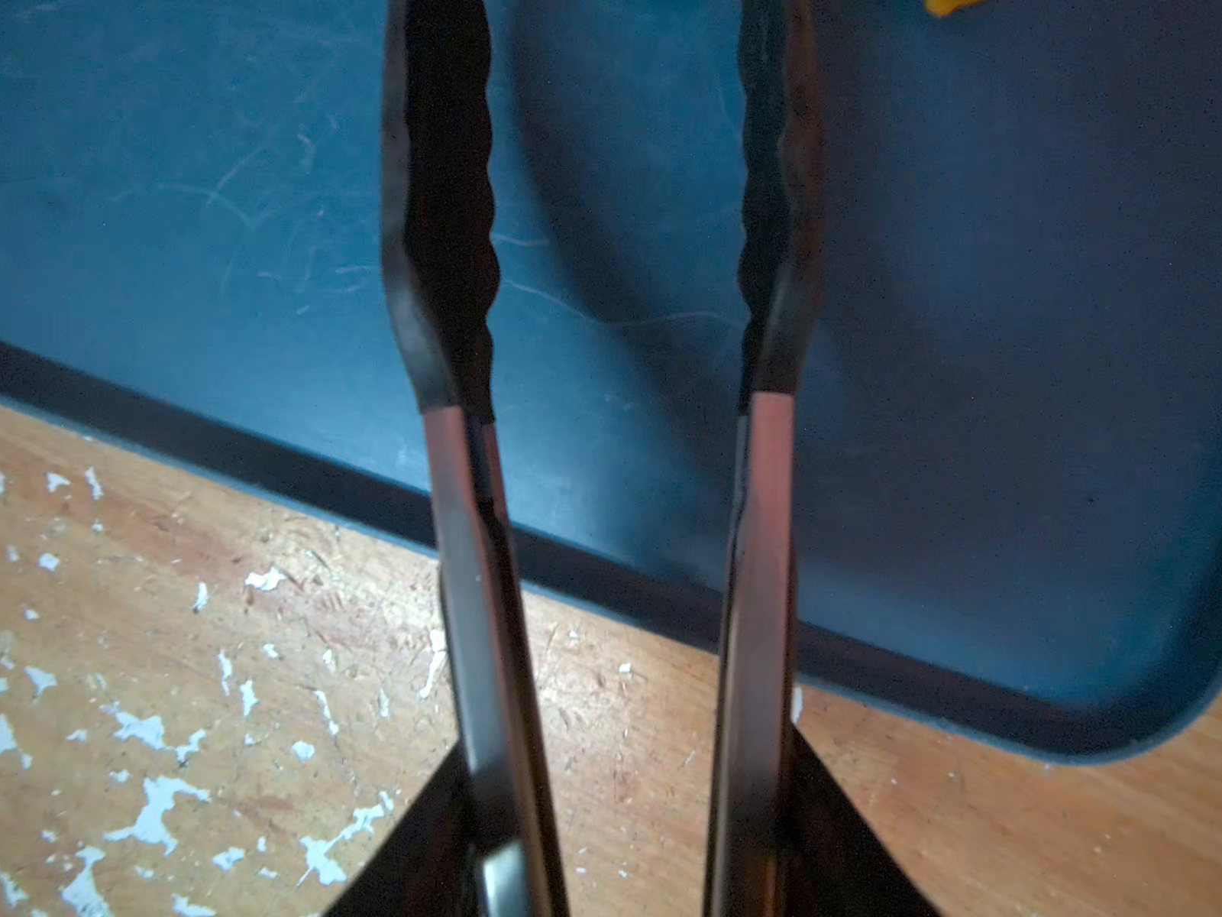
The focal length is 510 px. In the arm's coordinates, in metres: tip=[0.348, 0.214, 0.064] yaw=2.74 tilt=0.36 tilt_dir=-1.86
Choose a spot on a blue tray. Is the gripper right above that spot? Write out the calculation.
Blue tray: pixel (1097, 348)
Where the gripper would land: (641, 621)
Error right in the picture ≈ 0.111 m
Error up in the picture ≈ 0.070 m
Picture right, in the arm's axes = (cos(yaw), sin(yaw)) = (cos(2.74), sin(2.74)) = (-0.920, 0.391)
Picture up, in the arm's axes = (-sin(yaw), cos(yaw)) = (-0.391, -0.920)
Move = error right × picture right + error up × picture up = 0.111 × (-0.920, 0.391) + 0.070 × (-0.391, -0.920) = (-0.129, -0.021) m
Goal = tip + move = (0.348, 0.214) + (-0.129, -0.021) = (0.219, 0.193) m
Distance to move = √((-0.129)² + (-0.021)²) = 0.131 m
Lined up (within 0.02 m)? 0.131 ≥ 0.02, so no
